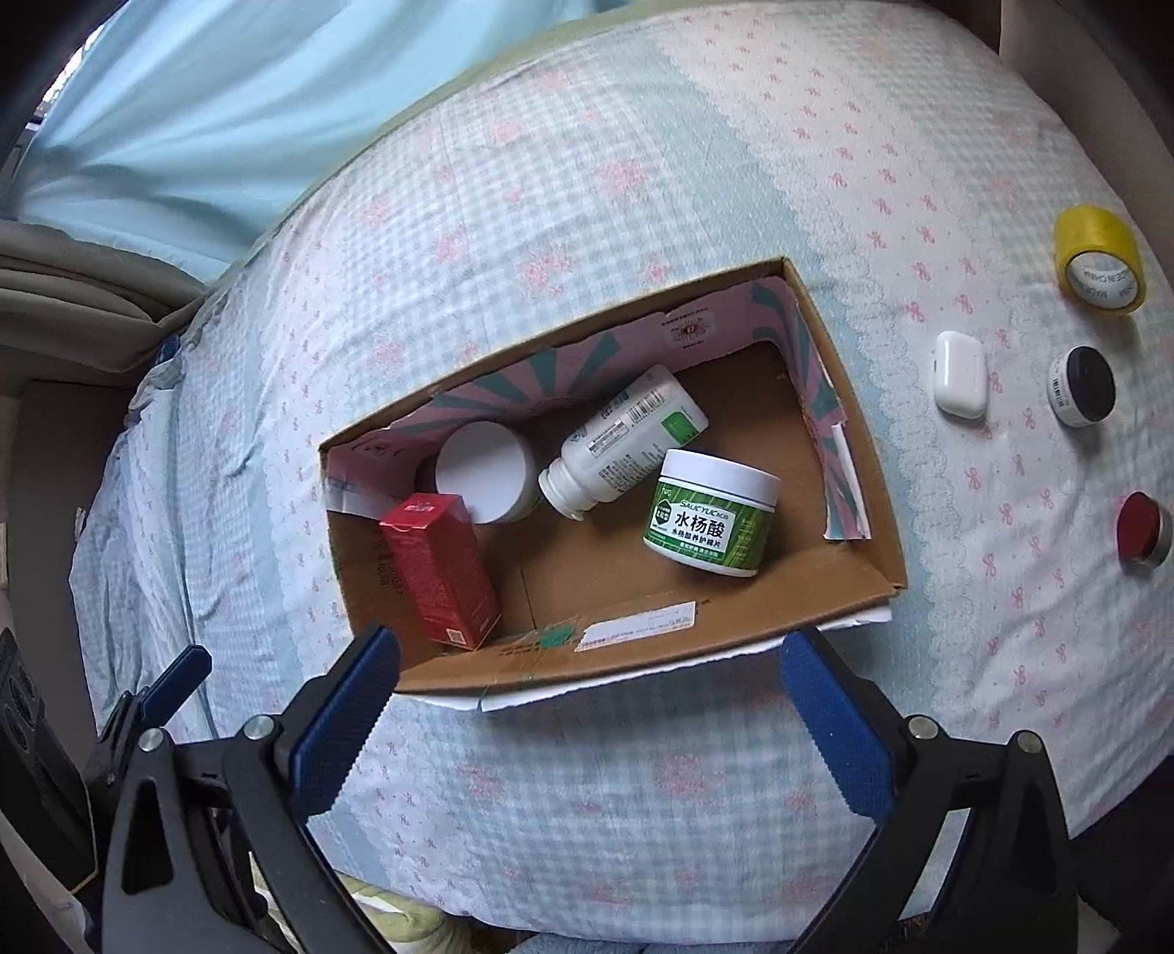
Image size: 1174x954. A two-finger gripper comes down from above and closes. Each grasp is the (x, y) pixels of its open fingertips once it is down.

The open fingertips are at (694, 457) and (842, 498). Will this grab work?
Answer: No

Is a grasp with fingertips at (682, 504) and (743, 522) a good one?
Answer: No

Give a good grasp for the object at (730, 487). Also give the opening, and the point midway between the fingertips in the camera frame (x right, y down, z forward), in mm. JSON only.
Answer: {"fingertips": [[639, 493], [787, 534]], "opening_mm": 87, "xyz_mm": [68, 6, 243]}

